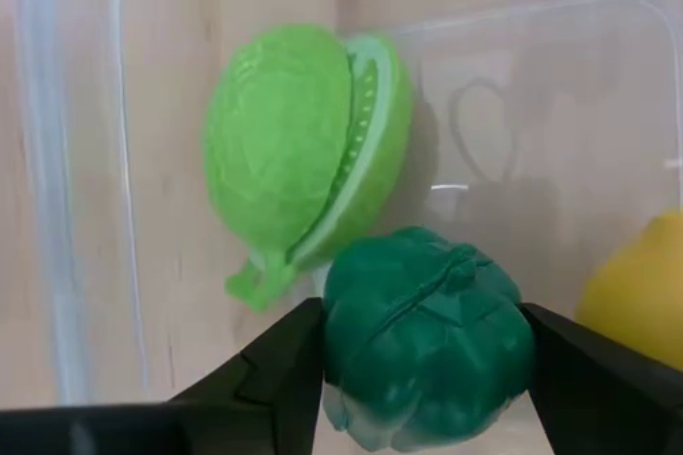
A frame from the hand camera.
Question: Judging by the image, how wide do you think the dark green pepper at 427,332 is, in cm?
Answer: ~4.2 cm

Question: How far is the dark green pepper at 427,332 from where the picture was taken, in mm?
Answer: ~81 mm

